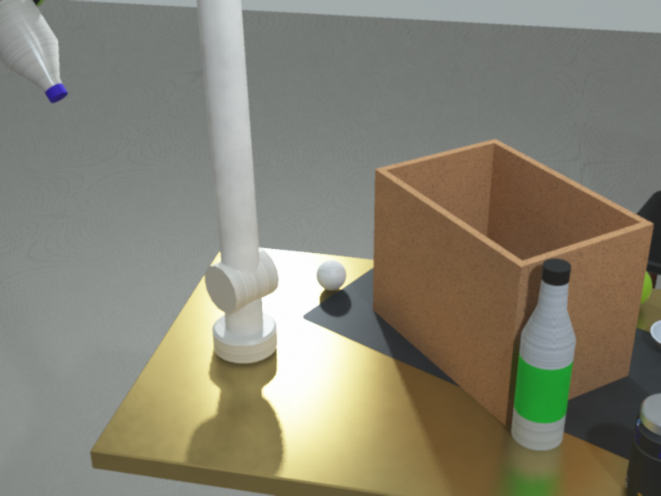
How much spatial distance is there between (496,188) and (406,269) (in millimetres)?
204

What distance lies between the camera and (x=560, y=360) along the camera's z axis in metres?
1.100

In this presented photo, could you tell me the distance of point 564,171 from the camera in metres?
3.901

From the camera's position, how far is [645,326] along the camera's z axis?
1386mm

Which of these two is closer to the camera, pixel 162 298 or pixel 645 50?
pixel 162 298

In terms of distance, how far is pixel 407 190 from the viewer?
4.147 feet

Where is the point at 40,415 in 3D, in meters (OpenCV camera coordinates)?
(-0.755, 0.435, 2.597)

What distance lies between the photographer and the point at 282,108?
14.804 ft

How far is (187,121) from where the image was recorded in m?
4.388

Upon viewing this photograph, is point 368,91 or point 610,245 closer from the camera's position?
point 610,245

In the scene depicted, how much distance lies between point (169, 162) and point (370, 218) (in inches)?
36.67

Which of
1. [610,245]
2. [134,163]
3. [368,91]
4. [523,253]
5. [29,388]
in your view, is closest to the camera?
[610,245]

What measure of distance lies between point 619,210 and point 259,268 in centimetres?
45.2

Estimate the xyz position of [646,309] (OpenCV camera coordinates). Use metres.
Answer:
(0.451, 0.088, 1.425)

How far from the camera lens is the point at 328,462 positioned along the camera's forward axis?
114.6 centimetres

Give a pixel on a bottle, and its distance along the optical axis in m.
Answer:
(545, 364), 1.102 m

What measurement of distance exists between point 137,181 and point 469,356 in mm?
2796

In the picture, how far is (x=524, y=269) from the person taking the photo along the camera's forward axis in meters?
1.098
